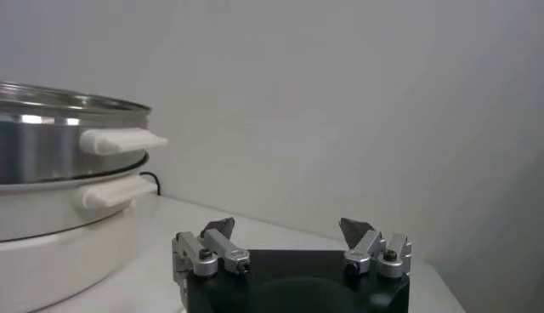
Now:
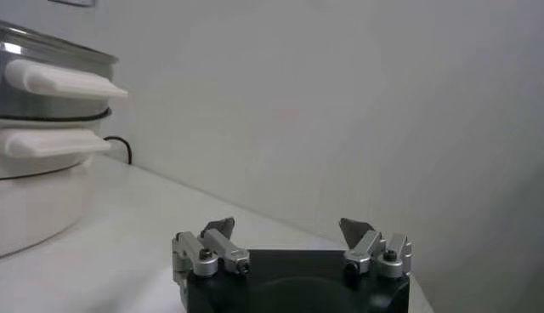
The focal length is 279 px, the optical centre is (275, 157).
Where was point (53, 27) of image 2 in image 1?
[79, 80]
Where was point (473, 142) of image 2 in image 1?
[474, 139]
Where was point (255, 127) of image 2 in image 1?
[270, 148]
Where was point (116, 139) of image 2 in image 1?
[146, 174]
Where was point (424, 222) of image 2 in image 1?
[439, 218]
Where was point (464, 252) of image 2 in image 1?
[480, 242]
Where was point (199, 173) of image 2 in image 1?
[223, 196]
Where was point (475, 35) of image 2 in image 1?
[462, 43]
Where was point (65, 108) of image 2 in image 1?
[118, 161]
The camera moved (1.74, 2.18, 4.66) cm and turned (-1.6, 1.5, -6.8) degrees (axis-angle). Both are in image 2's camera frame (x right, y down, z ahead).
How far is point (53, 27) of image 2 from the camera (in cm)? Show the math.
In image 1: (79, 80)
Lens distortion: small
Without the rotation = (79, 80) rotated by (1.6, -1.5, 6.8) degrees = (77, 46)
Disparity in x = 77 - 53 = 24 px
Pixels from centre = 77 - 275 = -198 px
Depth = (focal length * move right - pixels from centre * move ahead) / disparity = (279 * 1.74 - (-198) * 4.66) / 24 = (485.46 - (-922.68)) / 24 = 1408.14 / 24 = 58.7 cm
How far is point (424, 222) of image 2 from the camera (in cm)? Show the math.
In image 1: (439, 218)
Lens distortion: small
Without the rotation = (439, 218) rotated by (1.6, -1.5, 6.8) degrees = (421, 227)
Disparity in y = 227 - 222 = 5 px, too small to triangulate
Depth by eye: about 50.9 cm
